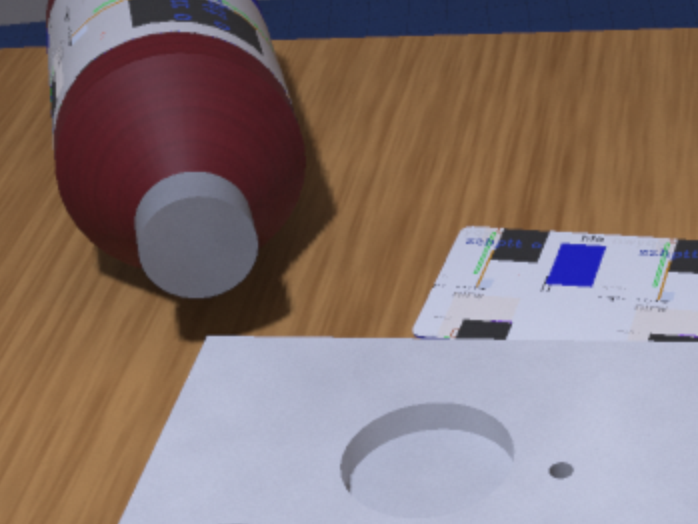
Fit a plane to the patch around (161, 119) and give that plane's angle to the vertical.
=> 53°
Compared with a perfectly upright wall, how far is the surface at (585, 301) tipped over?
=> 90°
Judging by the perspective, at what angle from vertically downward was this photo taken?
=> 57°
